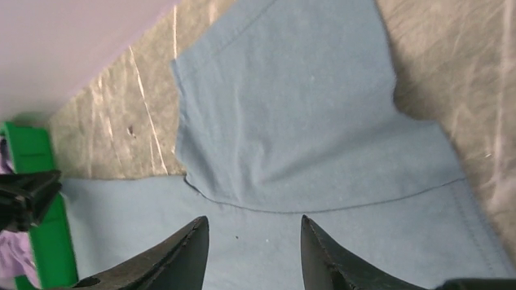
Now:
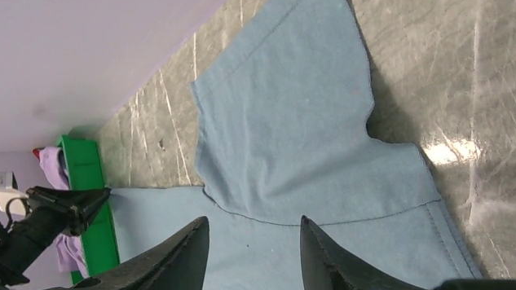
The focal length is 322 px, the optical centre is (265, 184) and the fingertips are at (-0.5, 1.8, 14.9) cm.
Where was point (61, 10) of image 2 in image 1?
out of view
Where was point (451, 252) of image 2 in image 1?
[475, 232]
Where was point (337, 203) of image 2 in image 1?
[345, 186]
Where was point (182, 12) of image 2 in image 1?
out of view
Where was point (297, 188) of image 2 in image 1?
[299, 172]
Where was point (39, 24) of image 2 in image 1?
out of view
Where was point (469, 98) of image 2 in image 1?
[497, 73]
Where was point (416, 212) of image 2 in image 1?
[437, 192]
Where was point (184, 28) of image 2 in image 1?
[162, 0]
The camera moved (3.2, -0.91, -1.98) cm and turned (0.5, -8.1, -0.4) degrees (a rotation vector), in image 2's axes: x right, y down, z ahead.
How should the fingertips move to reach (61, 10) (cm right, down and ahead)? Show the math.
In image 1: out of view, so can't triangulate
Estimated depth ≈ 25.6 cm
Right of the camera ≈ -16.4 cm
Down from the camera ≈ -14.0 cm
From the fingertips = (right, down, depth) − fingertips = (-16.4, -14.0, 25.6) − (-0.5, 1.8, 14.9) = (-15.9, -15.8, 10.7) cm
Is that point where the fingertips would close? no
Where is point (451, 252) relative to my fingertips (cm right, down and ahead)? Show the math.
In image 1: (475, 232)
Lens distortion: small
Without the rotation = (475, 232) rotated by (-0.5, 8.1, 0.4) degrees = (547, 242)
Shift in x = 547 − 451 = 96 px
Pixels from centre = 547 − 265 = 282 px
Depth = (focal length × move right − pixels from centre × move ahead) ÷ shift = (322 × 3.2 − 282 × (-1.98)) ÷ 96 = (1030.4 − (-558.36)) ÷ 96 = 1588.76 ÷ 96 = 16.5 cm
Right of the camera = (x − centre x) × depth ÷ focal length = (451 − 265) × 16.5 ÷ 322 = 9.5 cm
Down from the camera = (y − centre y) × depth ÷ focal length = (252 − 184) × 16.5 ÷ 322 = 3.5 cm
From the fingertips = (right, down, depth) − fingertips = (9.5, 3.5, 16.5) − (-0.5, 1.8, 14.9) = (10.0, 1.7, 1.6) cm
Is that point where the fingertips would close? no
